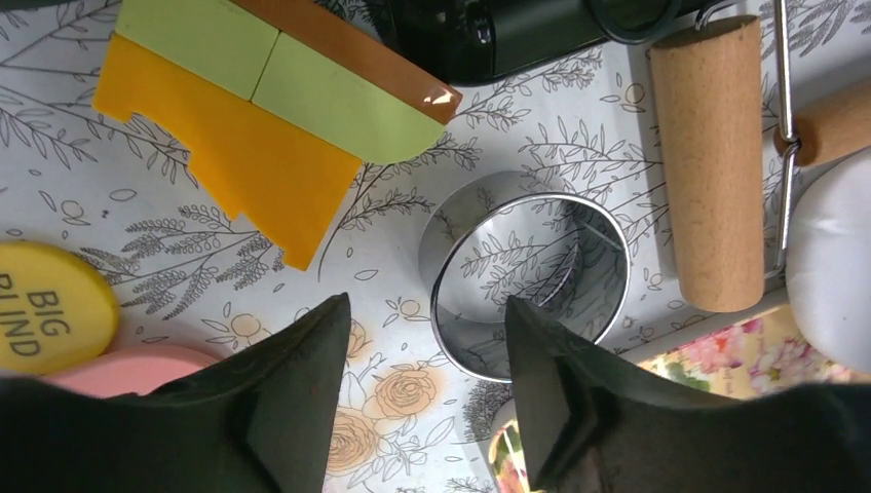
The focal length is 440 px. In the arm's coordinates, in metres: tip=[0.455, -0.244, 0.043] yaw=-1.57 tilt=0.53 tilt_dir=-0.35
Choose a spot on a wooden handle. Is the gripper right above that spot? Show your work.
Wooden handle: pixel (833, 123)
Spot straight below the gripper: (424, 289)
Offset right in the picture ≈ 0.142 m
Offset up in the picture ≈ 0.058 m
Picture right, in the arm's axes = (cos(yaw), sin(yaw)) = (cos(-1.57), sin(-1.57)) = (0.001, -1.000)
Picture up, in the arm's axes = (-sin(yaw), cos(yaw)) = (1.000, 0.001)
Move = offset right × picture right + offset up × picture up = 0.142 × (0.001, -1.000) + 0.058 × (1.000, 0.001) = (0.058, -0.142) m
Target = tip + move = (0.455, -0.244) + (0.058, -0.142) = (0.513, -0.386) m
Distance to move = √(0.058² + (-0.142)²) = 0.153 m
Lined up (within 0.02 m)? 0.153 ≥ 0.02, so no
